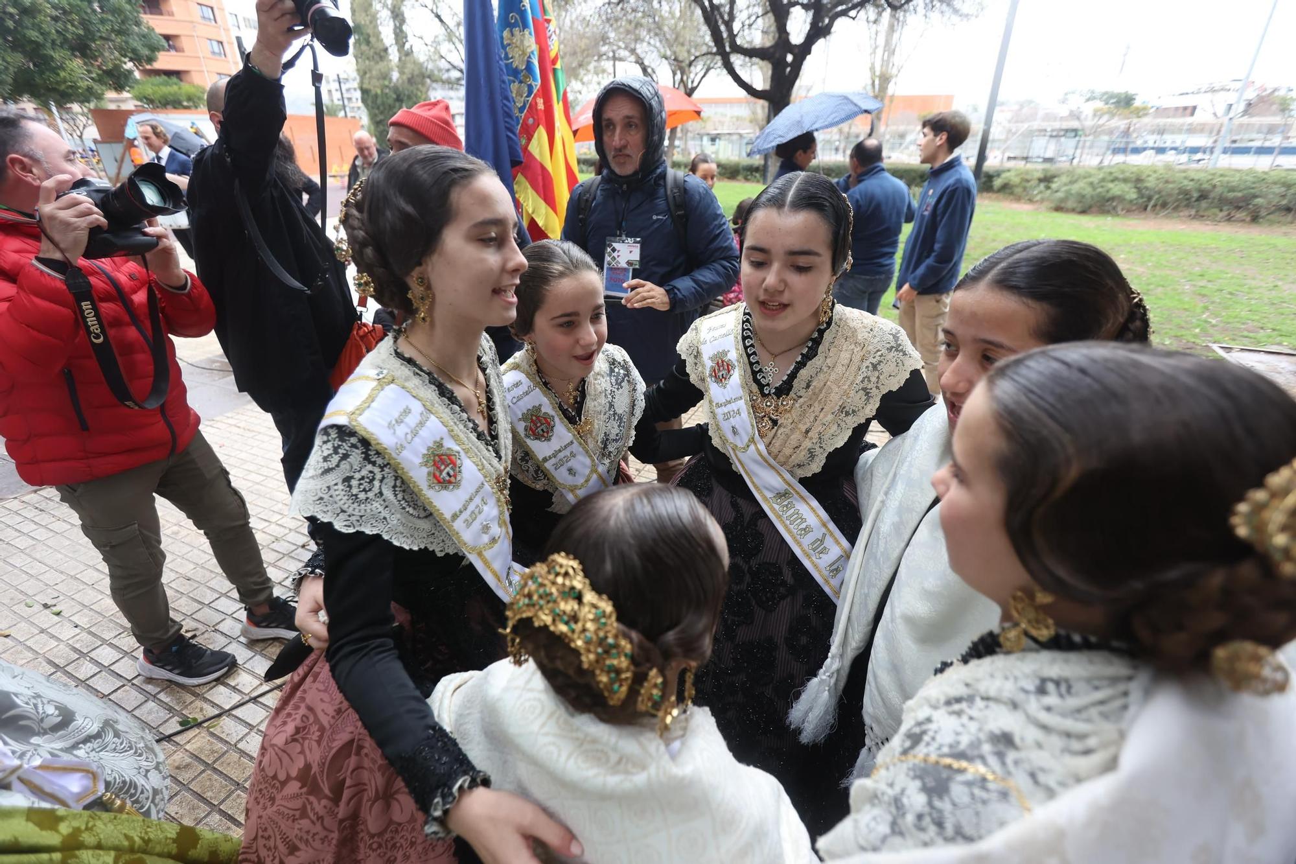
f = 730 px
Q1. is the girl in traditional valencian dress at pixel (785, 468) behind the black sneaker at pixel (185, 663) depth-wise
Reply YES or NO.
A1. NO.

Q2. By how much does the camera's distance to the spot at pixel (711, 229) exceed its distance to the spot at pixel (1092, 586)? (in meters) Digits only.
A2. 1.54

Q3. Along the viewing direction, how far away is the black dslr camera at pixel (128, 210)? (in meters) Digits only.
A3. 1.50

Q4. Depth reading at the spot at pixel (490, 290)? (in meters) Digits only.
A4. 1.16

